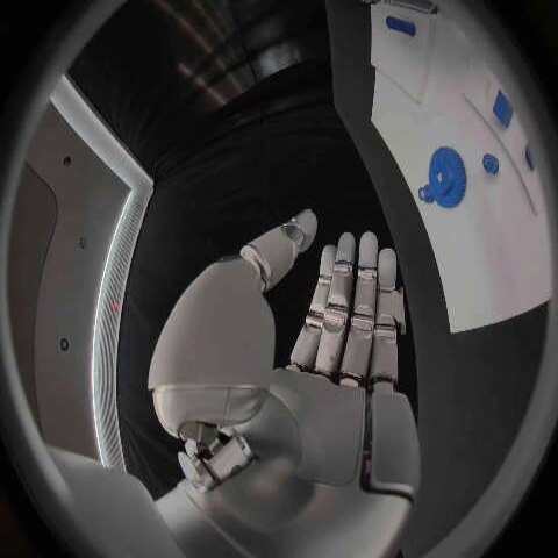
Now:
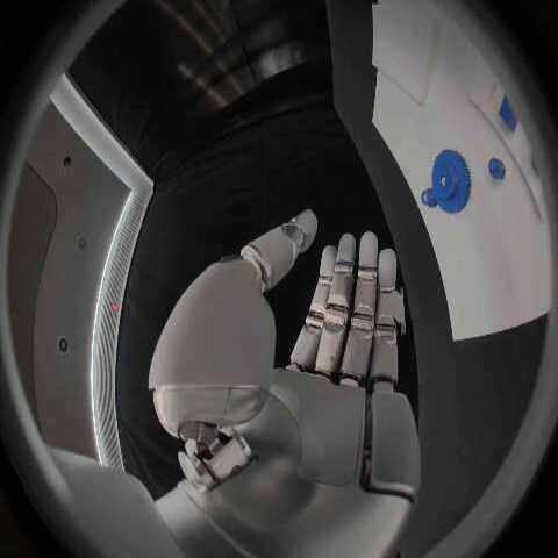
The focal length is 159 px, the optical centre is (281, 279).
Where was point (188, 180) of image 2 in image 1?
[188, 179]
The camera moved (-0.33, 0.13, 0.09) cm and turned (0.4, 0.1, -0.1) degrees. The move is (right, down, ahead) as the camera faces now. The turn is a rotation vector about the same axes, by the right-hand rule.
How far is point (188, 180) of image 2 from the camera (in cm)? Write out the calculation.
Same point in image 1: (188, 179)
Lens distortion: too large to triangulate
Depth by eye ≈ 116.3 cm
